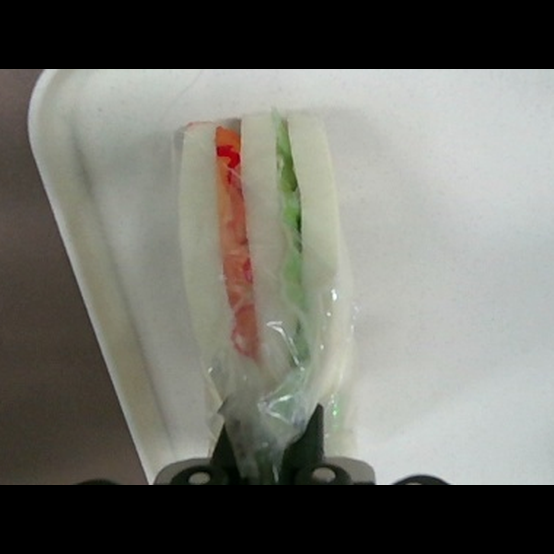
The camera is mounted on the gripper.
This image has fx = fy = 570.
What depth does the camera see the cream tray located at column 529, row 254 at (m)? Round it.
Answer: 0.23
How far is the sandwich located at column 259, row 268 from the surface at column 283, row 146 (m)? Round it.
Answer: 0.05
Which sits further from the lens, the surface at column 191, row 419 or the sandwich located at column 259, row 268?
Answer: surface at column 191, row 419
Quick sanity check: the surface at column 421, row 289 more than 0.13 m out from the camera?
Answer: yes
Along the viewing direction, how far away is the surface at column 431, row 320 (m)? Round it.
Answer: 0.24
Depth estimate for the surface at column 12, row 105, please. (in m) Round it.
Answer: 0.21
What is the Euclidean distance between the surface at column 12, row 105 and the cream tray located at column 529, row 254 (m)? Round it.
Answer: 0.21
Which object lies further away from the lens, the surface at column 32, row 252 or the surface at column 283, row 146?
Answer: surface at column 32, row 252
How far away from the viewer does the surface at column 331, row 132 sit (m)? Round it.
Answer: 0.21
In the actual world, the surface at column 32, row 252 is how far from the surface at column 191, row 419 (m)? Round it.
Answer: 0.10
